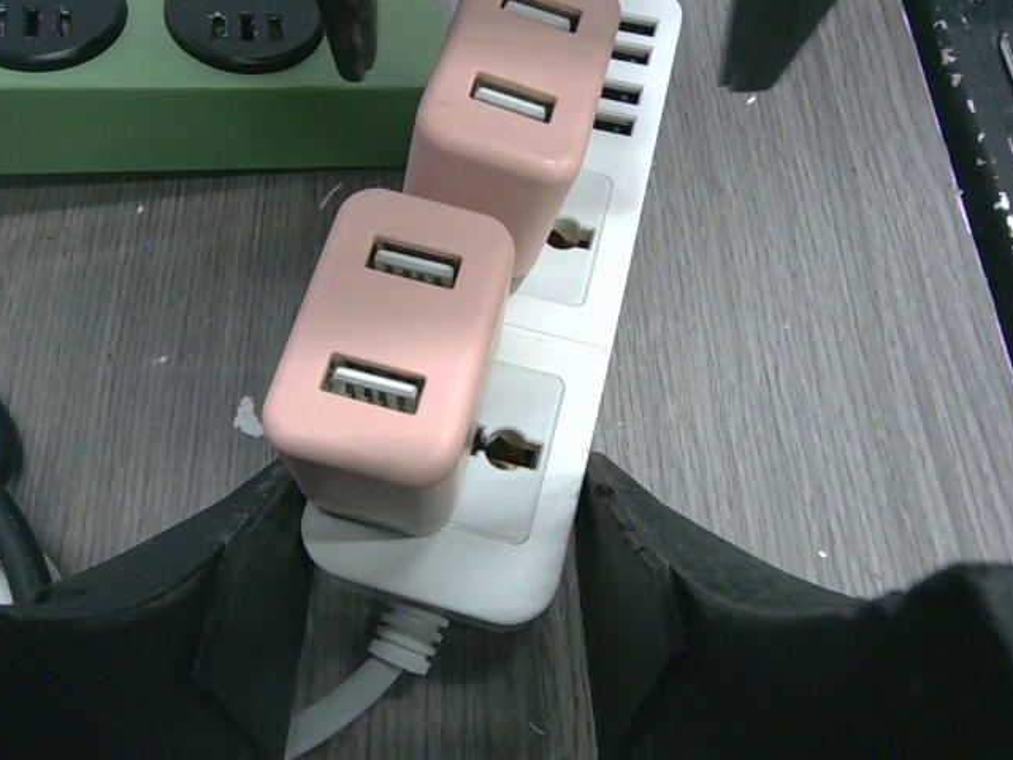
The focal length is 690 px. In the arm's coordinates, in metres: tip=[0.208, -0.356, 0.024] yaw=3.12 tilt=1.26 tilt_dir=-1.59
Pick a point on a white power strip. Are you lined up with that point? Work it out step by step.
White power strip: at (542, 476)
Where the gripper would land if it went straight down: (441, 465)
Error right in the image ≈ 0.018 m
Error up in the image ≈ -0.009 m
Image right, in the arm's axes = (cos(yaw), sin(yaw)) = (cos(3.12), sin(3.12)) = (-1.000, 0.022)
Image up, in the arm's axes = (-sin(yaw), cos(yaw)) = (-0.022, -1.000)
Move = error right * image right + error up * image up = 0.018 * (-1.000, 0.022) + (-0.009) * (-0.022, -1.000) = (-0.018, 0.009) m
Target = tip + move = (0.208, -0.356) + (-0.018, 0.009) = (0.190, -0.347) m
Distance to move = sqrt((-0.018)^2 + 0.009^2) = 0.02012 m
Lined up (within 0.02 m)? 0.02012 >= 0.02, so no
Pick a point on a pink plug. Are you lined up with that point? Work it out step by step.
Pink plug: at (390, 356)
Where the gripper would land if it went straight down: (441, 465)
Error right in the image ≈ -0.005 m
Error up in the image ≈ -0.004 m
Image right, in the arm's axes = (cos(yaw), sin(yaw)) = (cos(3.12), sin(3.12)) = (-1.000, 0.022)
Image up, in the arm's axes = (-sin(yaw), cos(yaw)) = (-0.022, -1.000)
Move = error right * image right + error up * image up = -0.005 * (-1.000, 0.022) + (-0.004) * (-0.022, -1.000) = (0.005, 0.004) m
Target = tip + move = (0.208, -0.356) + (0.005, 0.004) = (0.213, -0.352) m
Distance to move = sqrt(0.005^2 + 0.004^2) = 0.006 m
Lined up (within 0.02 m)? 0.006 < 0.02, so yes
